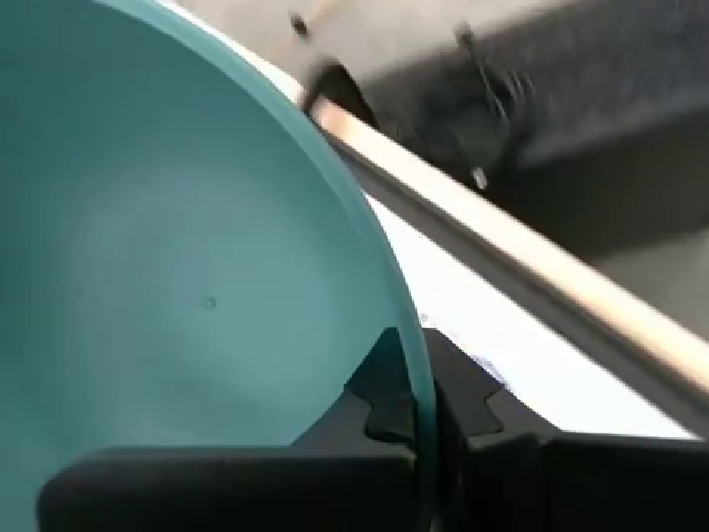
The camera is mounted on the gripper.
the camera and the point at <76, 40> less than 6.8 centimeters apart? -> no
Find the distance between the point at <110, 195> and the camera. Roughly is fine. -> 13 centimeters
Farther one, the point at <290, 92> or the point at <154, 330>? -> the point at <290, 92>
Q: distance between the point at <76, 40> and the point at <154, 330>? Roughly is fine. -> 8 centimeters
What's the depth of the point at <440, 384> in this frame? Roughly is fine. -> 8 centimeters
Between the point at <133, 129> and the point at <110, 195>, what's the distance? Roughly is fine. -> 2 centimeters
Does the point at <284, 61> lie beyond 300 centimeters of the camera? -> no
